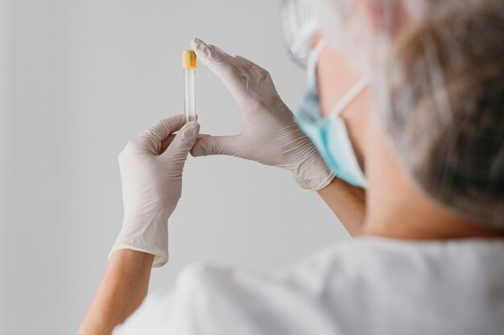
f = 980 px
Question: Quick check: how far is the face mask located at (329,127) from the sample tube located at (189,83)?
Answer: 1.3 feet

Question: What's the range from the camera to the spot at pixel (117,138)?
Answer: 5.5 feet

Question: How far away from the viewer does the sample tube located at (189,83) sit?
Answer: 4.0 feet

Question: please estimate depth for the white latex glove located at (154,185)
Answer: 4.0 feet

Question: Need to know how much deeper the spot at pixel (259,50) is than the spot at pixel (374,229).
Answer: 2.8 feet

Question: How much extra depth does the spot at pixel (82,254) have over the face mask located at (329,127)?
Answer: 2.6 feet

